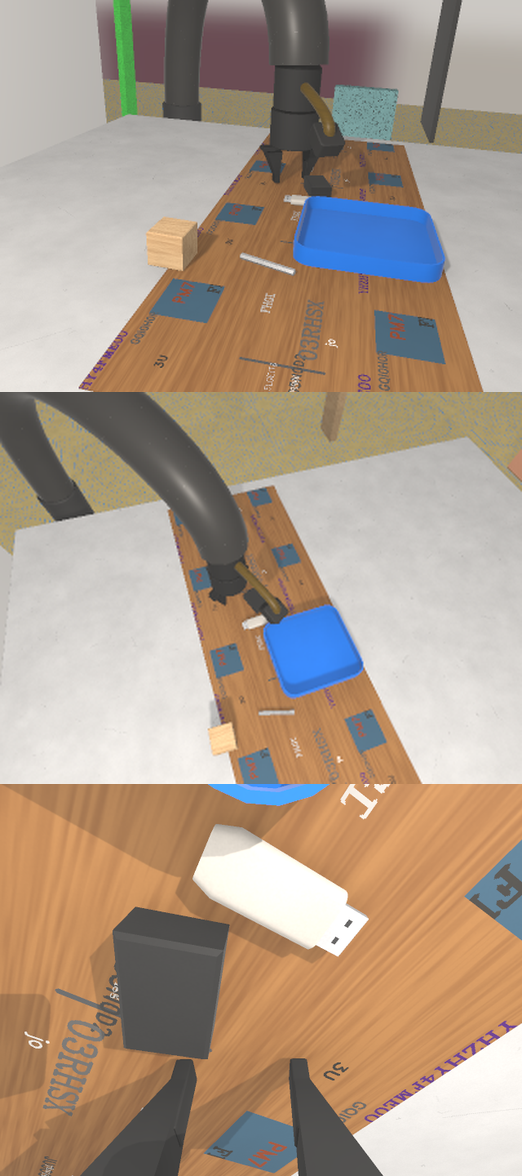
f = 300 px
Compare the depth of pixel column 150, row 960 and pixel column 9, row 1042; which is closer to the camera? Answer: pixel column 150, row 960
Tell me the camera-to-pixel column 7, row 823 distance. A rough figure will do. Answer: approx. 75 mm
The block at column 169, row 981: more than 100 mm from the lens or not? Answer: no
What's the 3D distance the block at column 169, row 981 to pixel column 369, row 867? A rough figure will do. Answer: approx. 63 mm
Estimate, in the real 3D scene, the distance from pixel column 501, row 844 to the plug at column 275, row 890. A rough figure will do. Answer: approx. 60 mm
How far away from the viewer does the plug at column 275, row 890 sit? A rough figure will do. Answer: approx. 77 mm
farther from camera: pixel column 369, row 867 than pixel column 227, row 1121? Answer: no
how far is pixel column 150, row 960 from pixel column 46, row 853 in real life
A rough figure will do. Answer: approx. 41 mm
